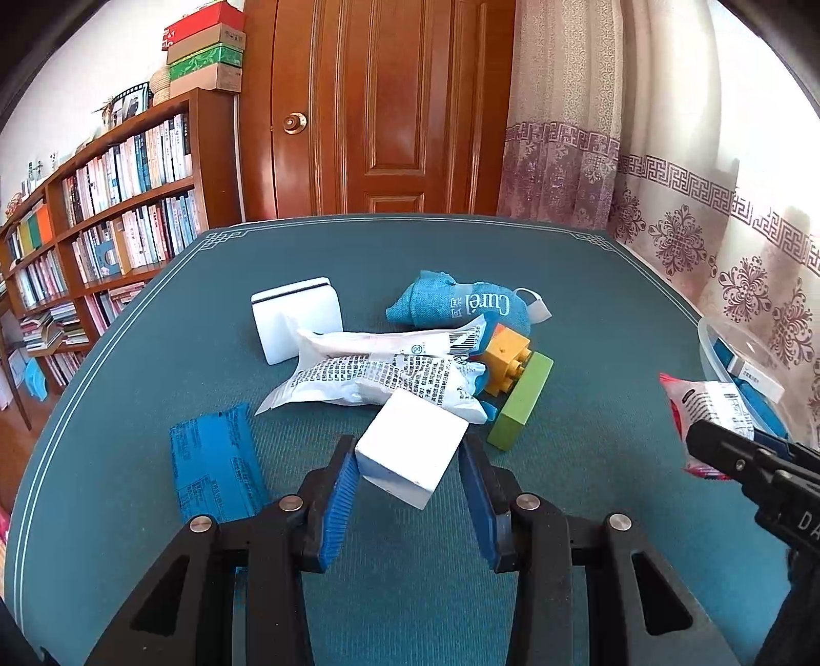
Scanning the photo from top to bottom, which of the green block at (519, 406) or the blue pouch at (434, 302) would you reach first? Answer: the blue pouch
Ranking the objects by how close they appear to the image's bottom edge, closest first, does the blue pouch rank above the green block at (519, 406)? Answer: no
